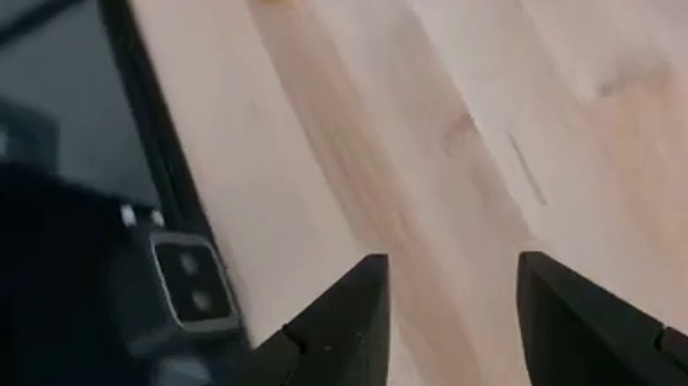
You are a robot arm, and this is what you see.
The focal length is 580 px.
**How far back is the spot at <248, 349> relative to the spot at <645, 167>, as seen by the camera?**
44 millimetres

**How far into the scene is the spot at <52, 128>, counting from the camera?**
357 millimetres

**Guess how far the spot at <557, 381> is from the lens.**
85 millimetres

